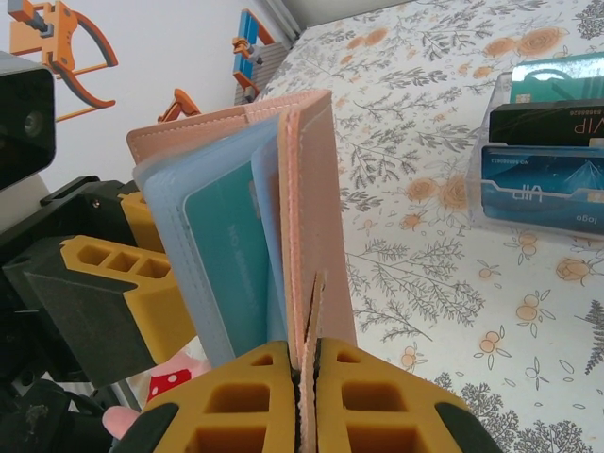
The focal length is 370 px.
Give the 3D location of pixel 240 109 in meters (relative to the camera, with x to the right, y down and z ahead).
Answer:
(-0.023, -0.042, 0.135)

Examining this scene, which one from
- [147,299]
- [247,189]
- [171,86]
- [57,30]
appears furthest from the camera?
[171,86]

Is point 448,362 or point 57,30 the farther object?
point 57,30

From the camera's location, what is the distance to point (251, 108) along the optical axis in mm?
133

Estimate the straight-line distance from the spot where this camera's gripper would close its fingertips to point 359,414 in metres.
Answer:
0.035

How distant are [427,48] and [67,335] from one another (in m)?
0.524

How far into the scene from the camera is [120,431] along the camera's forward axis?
0.355 meters

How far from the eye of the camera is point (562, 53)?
365 mm

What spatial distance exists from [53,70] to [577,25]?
71.1 centimetres

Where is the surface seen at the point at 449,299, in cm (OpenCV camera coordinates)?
(12.1, 6.1, 30.6)

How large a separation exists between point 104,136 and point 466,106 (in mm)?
587

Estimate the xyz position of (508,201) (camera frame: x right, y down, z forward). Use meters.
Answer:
(0.164, -0.019, 0.296)

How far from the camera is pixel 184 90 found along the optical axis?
72.8cm

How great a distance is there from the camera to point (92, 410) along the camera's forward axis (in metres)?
0.450

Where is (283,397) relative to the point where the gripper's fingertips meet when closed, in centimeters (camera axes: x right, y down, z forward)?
(-0.4, -0.4, -2.9)

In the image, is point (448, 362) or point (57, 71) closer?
point (448, 362)

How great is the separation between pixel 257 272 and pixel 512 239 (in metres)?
0.271

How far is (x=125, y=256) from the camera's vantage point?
14.1 cm

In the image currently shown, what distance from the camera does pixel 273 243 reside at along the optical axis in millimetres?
81

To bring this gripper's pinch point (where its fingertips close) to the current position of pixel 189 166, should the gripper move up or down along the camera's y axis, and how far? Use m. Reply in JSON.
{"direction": "up", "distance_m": 0.048}

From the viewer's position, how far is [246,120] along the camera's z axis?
0.443 ft

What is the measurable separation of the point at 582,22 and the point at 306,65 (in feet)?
1.405

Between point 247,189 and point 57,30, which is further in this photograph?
point 57,30

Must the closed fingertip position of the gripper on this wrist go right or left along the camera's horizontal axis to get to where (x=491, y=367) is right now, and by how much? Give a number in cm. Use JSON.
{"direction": "right", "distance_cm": 13.4}

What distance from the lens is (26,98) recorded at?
13.8 cm

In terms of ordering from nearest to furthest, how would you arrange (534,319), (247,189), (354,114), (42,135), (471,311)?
1. (247,189)
2. (42,135)
3. (534,319)
4. (471,311)
5. (354,114)

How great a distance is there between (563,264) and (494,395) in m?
0.108
